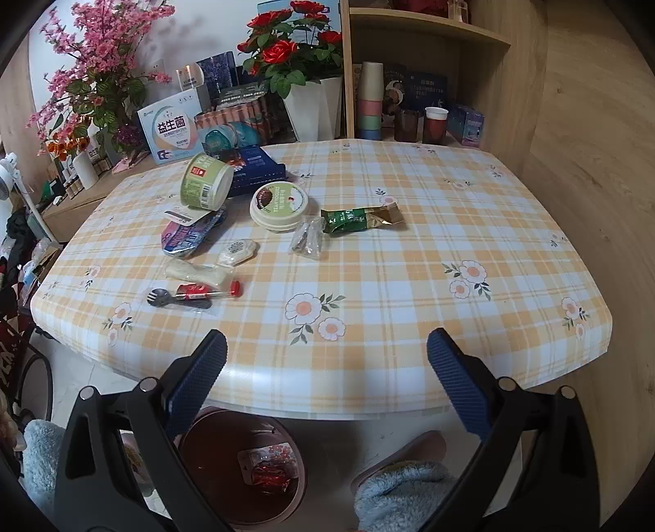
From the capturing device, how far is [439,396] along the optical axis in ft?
0.644

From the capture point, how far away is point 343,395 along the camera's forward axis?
0.675ft

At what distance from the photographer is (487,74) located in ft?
1.531

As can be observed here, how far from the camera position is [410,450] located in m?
0.480

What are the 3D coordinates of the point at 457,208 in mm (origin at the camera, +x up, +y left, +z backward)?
(91, -216, -375)

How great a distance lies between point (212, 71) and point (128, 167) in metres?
0.589

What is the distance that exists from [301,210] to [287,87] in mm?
329

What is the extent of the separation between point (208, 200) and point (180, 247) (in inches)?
3.07

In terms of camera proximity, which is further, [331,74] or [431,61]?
[431,61]

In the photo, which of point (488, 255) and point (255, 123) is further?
point (255, 123)

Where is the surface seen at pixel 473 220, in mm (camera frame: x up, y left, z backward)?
(67, -232, -352)

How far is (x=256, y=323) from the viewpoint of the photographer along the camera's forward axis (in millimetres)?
255

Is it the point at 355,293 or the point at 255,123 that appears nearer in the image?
the point at 355,293

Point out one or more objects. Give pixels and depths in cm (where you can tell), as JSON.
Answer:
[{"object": "black spork", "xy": [176, 298], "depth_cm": 27.7}, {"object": "red sachet", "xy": [205, 289], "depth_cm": 27.5}, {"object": "blue foil wrapper", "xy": [188, 235], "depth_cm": 33.3}, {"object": "brown bin", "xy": [242, 463], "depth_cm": 48.6}, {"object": "green wrapper", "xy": [356, 219], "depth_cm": 32.8}, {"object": "fluffy slipper", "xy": [401, 487]}]

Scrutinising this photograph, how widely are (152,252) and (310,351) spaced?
313mm

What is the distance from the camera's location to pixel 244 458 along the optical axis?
19.55 inches

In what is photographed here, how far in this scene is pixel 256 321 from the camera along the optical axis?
0.257 meters

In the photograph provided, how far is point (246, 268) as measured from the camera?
0.310 metres
